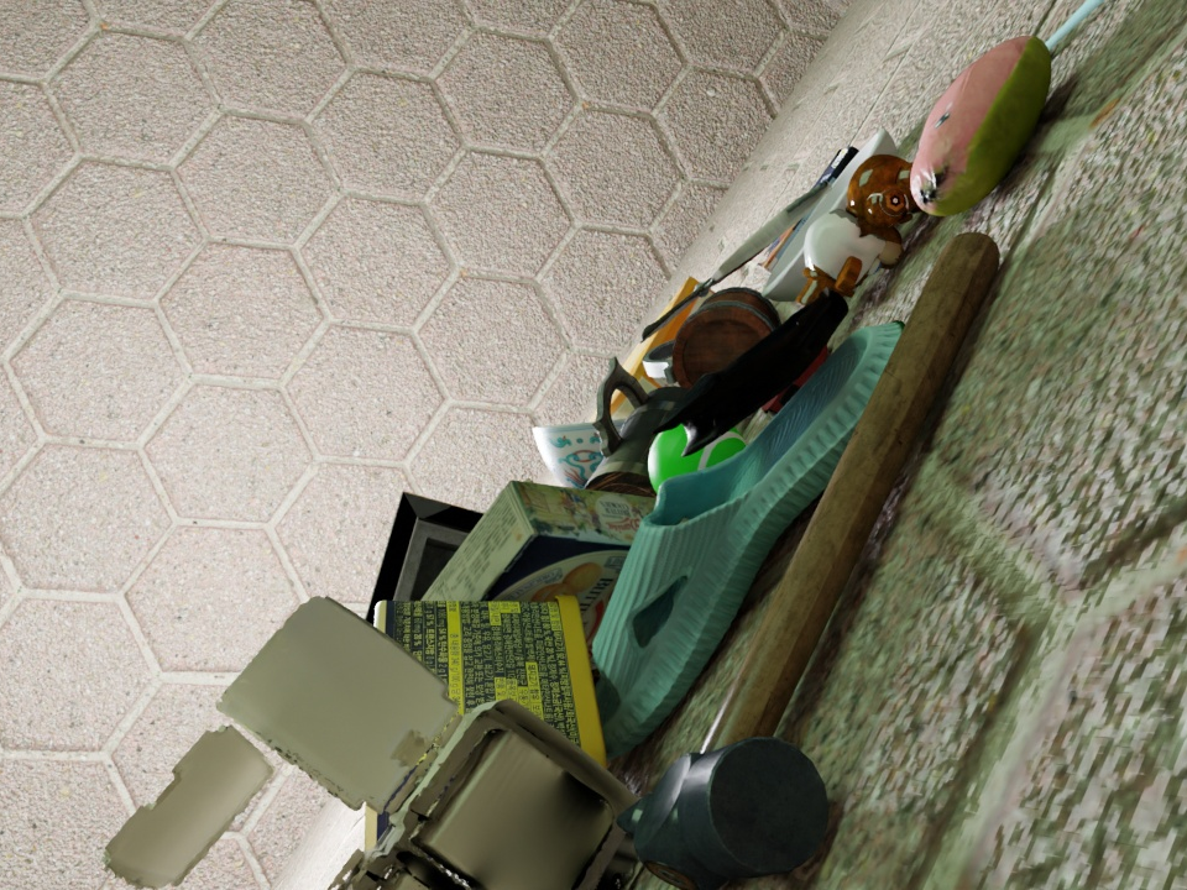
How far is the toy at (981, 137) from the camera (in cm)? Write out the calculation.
Edges: (1034, 36), (921, 211)
Actual size ≈ 11.4 cm
Apparent size = √((1034 - 921)² + (211 - 36)²) = 208 px
Focal length ≈ 1130 px
Depth = focal length · actual size / apparent size = 1130 · 11.4 / 208 = 61.9 cm
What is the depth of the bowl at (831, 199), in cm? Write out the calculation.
Edges: (882, 129), (766, 298)
Actual size ≈ 15.2 cm
Apparent size = √((882 - 766)² + (298 - 129)²) = 205 px
Depth = focal length · actual size / apparent size = 1130 · 15.2 / 205 = 83.8 cm
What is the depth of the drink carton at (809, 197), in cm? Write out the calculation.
Edges: (850, 145), (762, 268)
Actual size ≈ 13.4 cm
Apparent size = √((850 - 762)² + (268 - 145)²) = 151 px
Depth = focal length · actual size / apparent size = 1130 · 13.4 / 151 = 100.3 cm
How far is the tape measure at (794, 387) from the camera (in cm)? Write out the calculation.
Edges: (766, 413), (830, 351)
Actual size ≈ 5.9 cm
Apparent size = √((830 - 766)² + (413 - 351)²) = 89 px
Depth = focal length · actual size / apparent size = 1130 · 5.9 / 89 = 74.9 cm
